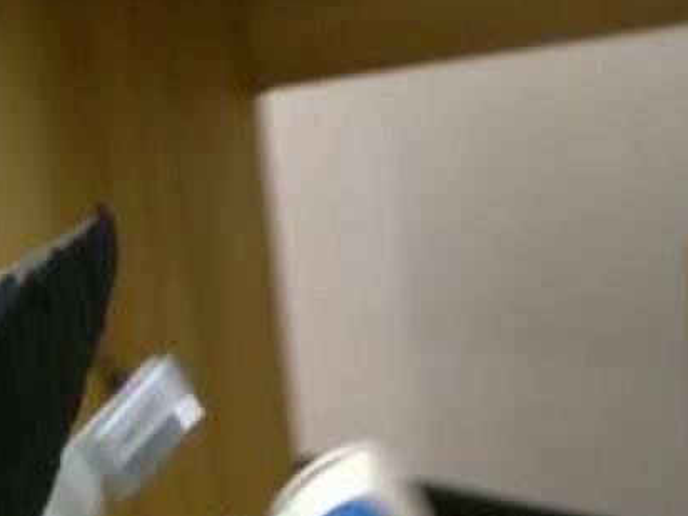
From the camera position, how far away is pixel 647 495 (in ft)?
3.326

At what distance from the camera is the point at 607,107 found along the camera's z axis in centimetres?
96.5

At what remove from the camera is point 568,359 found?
3.443 feet

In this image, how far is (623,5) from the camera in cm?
70.8

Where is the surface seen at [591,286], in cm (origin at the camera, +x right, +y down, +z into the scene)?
(31.5, 2.7, 101.2)

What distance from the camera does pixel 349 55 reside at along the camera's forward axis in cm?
91.0

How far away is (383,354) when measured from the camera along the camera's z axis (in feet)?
4.096

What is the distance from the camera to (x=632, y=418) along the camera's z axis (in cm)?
101.0

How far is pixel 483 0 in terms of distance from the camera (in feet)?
2.615

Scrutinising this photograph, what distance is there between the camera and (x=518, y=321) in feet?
3.573

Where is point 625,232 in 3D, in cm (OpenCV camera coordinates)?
(34.5, -2.3, 97.4)
